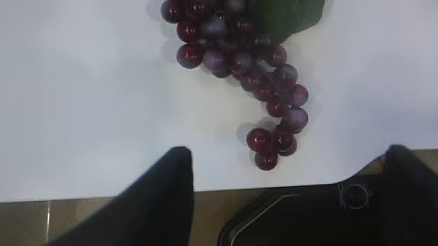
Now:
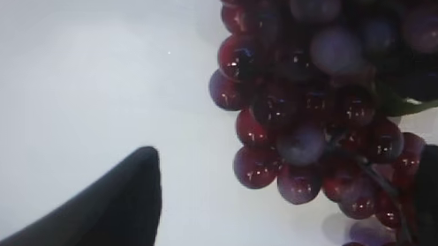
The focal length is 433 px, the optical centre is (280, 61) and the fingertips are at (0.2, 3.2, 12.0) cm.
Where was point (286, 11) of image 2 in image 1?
out of view
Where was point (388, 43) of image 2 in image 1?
out of view
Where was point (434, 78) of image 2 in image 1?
out of view
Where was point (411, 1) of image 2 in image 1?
out of view
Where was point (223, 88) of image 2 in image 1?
[170, 3]
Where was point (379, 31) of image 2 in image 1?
out of view
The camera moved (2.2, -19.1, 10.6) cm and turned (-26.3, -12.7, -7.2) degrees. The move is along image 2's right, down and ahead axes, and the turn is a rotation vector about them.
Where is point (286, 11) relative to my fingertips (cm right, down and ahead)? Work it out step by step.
Match in image 1: out of view, so can't triangulate
Estimated depth ≈ 16.0 cm
Right of the camera = (x - centre x) · depth / focal length = (286 - 280) · 16.0 / 433 = 0.2 cm
Down from the camera = (y - centre y) · depth / focal length = (11 - 61) · 16.0 / 433 = -1.8 cm
From the fingertips = (right, down, depth) - fingertips = (0.2, -1.8, 16.0) - (0.2, 3.2, 12.0) = (0.0, -5.0, 4.0) cm
Is that point where the fingertips would close? no
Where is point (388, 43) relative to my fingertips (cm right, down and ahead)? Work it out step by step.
Match in image 1: out of view, so can't triangulate
Estimated depth ≈ 15.7 cm
Right of the camera = (x - centre x) · depth / focal length = (388 - 280) · 15.7 / 433 = 3.9 cm
Down from the camera = (y - centre y) · depth / focal length = (43 - 61) · 15.7 / 433 = -0.7 cm
From the fingertips = (right, down, depth) - fingertips = (3.9, -0.7, 15.7) - (0.2, 3.2, 12.0) = (3.7, -3.9, 3.7) cm
Is that point where the fingertips would close? no
